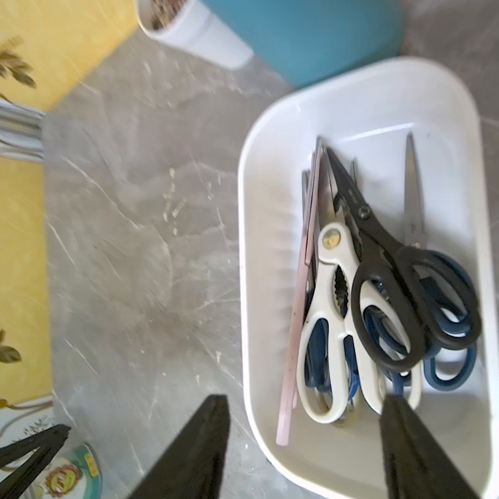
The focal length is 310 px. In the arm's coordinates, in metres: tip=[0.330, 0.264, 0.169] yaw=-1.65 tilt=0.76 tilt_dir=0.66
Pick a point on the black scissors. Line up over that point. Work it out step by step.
Black scissors: pixel (392, 262)
Spot straight below the gripper: (395, 336)
Gap right in the image ≈ -0.004 m
Gap up in the image ≈ 0.042 m
Image right, in the arm's axes = (cos(yaw), sin(yaw)) = (cos(-1.65), sin(-1.65)) = (-0.079, -0.997)
Image up, in the arm's axes = (-sin(yaw), cos(yaw)) = (0.997, -0.079)
Move = gap right · image right + gap up · image up = -0.004 · (-0.079, -0.997) + 0.042 · (0.997, -0.079) = (0.042, 0.001) m
Goal = tip + move = (0.330, 0.264) + (0.042, 0.001) = (0.372, 0.265) m
Distance to move = √(0.042² + 0.001²) = 0.042 m
Lined up before the move (within 0.02 m)? 0.042 ≥ 0.02, so no
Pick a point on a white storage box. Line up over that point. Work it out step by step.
White storage box: pixel (398, 96)
Spot straight below the gripper: (395, 336)
Gap right in the image ≈ 0.002 m
Gap up in the image ≈ 0.140 m
Image right, in the arm's axes = (cos(yaw), sin(yaw)) = (cos(-1.65), sin(-1.65)) = (-0.079, -0.997)
Image up, in the arm's axes = (-sin(yaw), cos(yaw)) = (0.997, -0.079)
Move = gap right · image right + gap up · image up = 0.002 · (-0.079, -0.997) + 0.140 · (0.997, -0.079) = (0.139, -0.013) m
Goal = tip + move = (0.330, 0.264) + (0.139, -0.013) = (0.469, 0.251) m
Distance to move = √(0.139² + (-0.013)²) = 0.140 m
Lined up before the move (within 0.02 m)? 0.140 ≥ 0.02, so no
